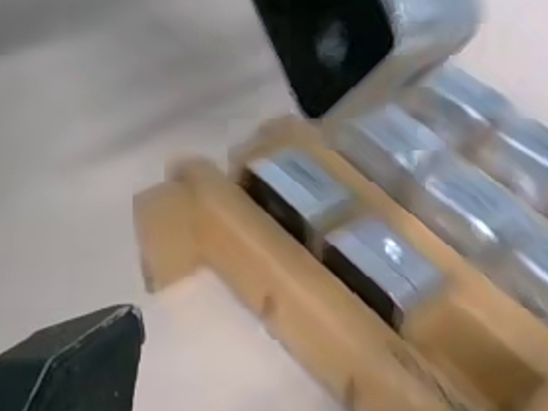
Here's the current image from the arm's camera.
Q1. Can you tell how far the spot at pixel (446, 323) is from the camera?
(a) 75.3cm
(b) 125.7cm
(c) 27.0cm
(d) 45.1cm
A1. (c) 27.0cm

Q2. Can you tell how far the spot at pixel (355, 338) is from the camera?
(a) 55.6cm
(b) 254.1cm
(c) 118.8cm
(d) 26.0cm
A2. (d) 26.0cm

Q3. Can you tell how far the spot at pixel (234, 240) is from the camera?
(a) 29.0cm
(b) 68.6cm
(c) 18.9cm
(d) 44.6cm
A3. (a) 29.0cm

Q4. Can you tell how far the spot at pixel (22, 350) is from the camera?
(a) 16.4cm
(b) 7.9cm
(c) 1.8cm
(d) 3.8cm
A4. (b) 7.9cm

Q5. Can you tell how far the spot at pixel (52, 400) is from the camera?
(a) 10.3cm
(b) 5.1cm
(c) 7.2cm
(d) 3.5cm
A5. (c) 7.2cm

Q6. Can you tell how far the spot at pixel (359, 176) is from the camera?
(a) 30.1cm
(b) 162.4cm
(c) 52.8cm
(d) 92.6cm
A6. (a) 30.1cm

